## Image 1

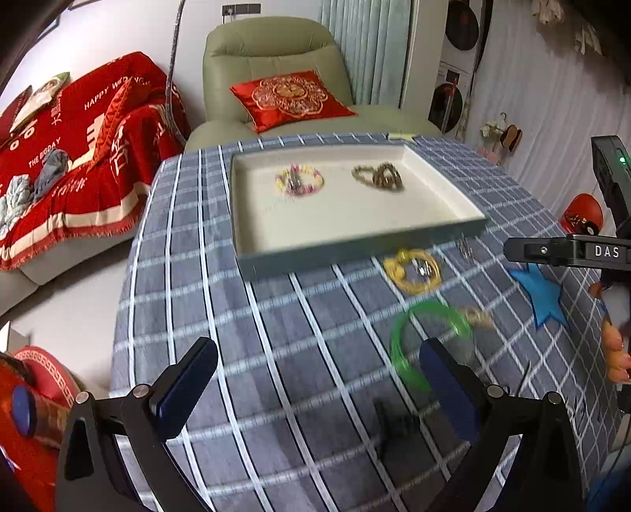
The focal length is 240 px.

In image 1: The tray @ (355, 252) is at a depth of 212 millimetres.
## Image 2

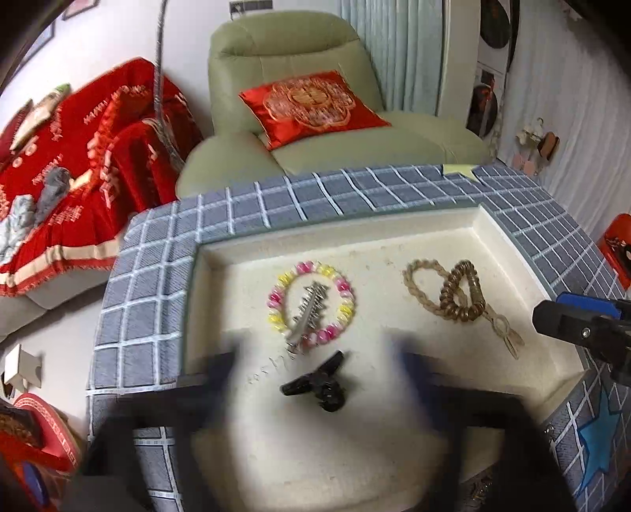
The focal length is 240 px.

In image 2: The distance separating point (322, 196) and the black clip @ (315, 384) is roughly 218 millimetres.
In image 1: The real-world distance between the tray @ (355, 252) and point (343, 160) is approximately 215 millimetres.
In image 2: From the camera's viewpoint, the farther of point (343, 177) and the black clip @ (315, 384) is point (343, 177).
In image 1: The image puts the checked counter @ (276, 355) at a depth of 165 millimetres.
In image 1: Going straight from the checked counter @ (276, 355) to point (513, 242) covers 197 millimetres.
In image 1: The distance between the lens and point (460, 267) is 228 millimetres.
